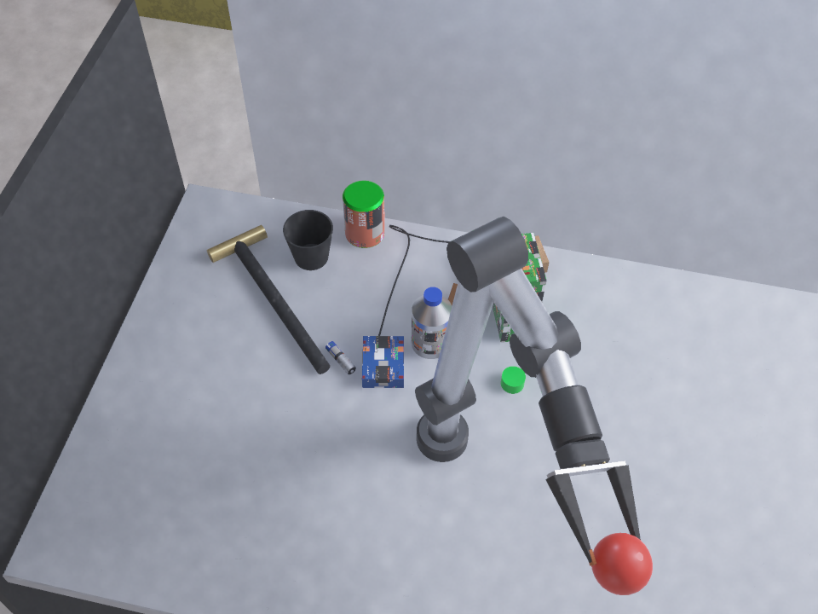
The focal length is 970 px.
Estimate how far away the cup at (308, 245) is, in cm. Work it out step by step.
True size ~ 10.7 cm
Endpoints: (308, 210), (308, 269)
Size in pixels = 269 - 210 = 59 px
Depth = focal length * true size / size in pixels = 970 * 10.7 / 59 = 175.9 cm
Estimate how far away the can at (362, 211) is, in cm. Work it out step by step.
True size ~ 12.3 cm
Endpoints: (362, 181), (364, 247)
Size in pixels = sqrt((364 - 362)**2 + (247 - 181)**2) = 66 px
Depth = focal length * true size / size in pixels = 970 * 12.3 / 66 = 180.8 cm
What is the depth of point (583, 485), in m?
1.52
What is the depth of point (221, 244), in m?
1.76
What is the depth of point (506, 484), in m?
1.52
